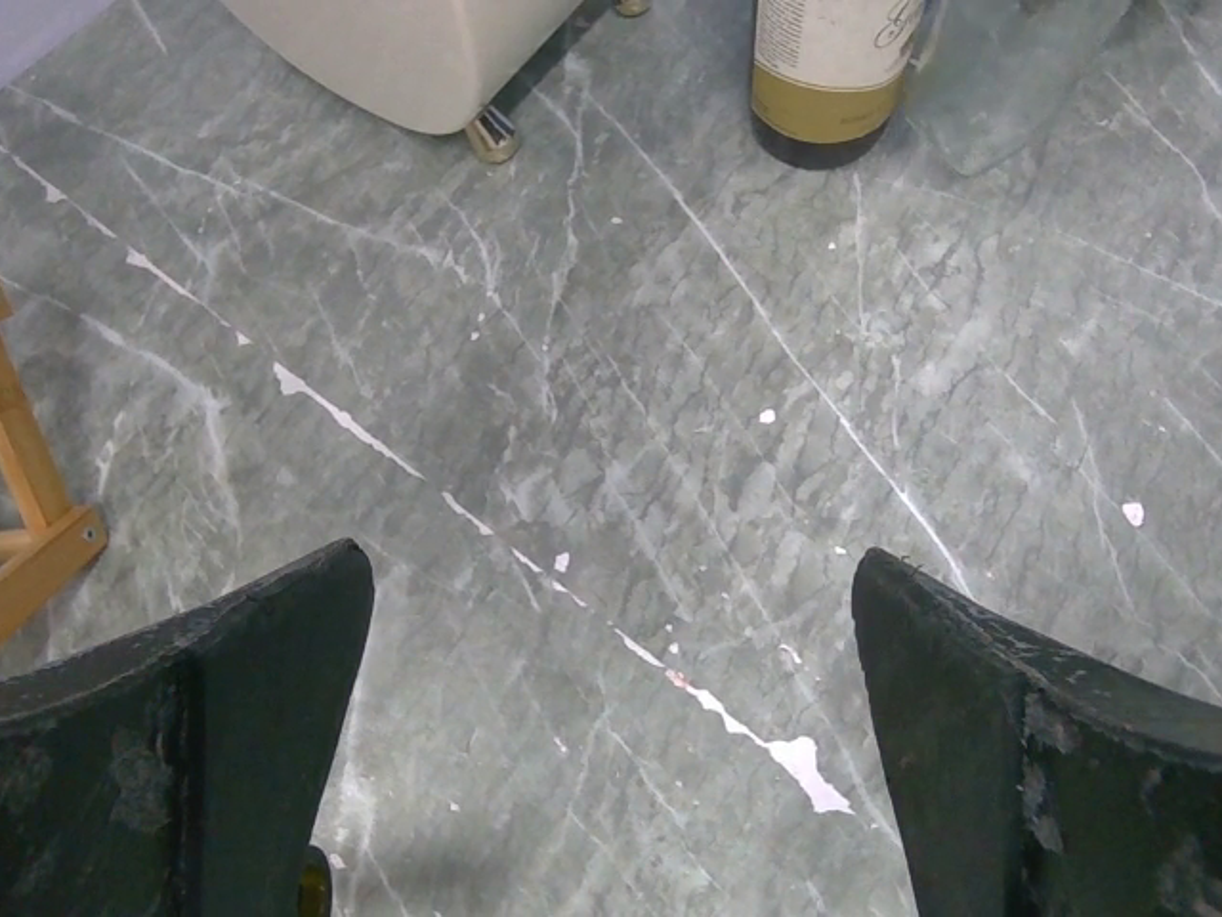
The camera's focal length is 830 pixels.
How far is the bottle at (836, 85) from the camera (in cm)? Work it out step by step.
Real span ≈ 6.8 cm
Edge pixels: (753, 85), (902, 85)
Span in pixels = 902 - 753 = 149 px
Depth = focal length × real span / span in pixels = 830 × 6.8 / 149 = 37.9 cm
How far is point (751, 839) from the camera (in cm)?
31.1
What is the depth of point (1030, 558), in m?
0.343
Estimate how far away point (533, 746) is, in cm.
32.9
